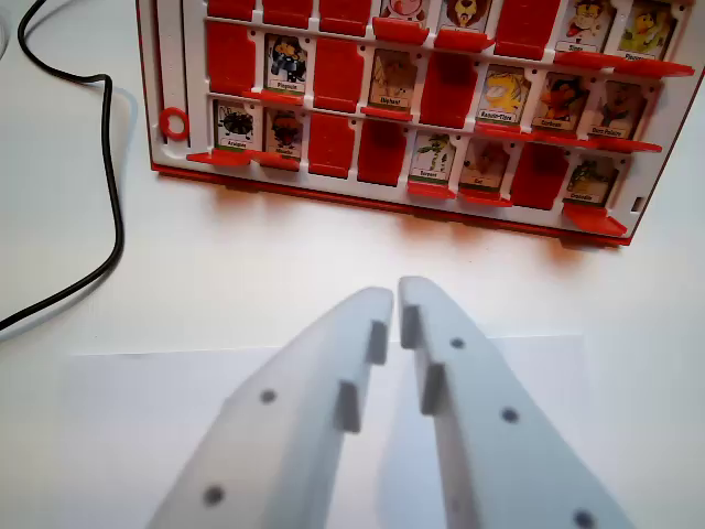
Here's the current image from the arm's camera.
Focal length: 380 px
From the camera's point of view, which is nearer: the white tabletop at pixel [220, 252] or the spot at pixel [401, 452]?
the spot at pixel [401, 452]
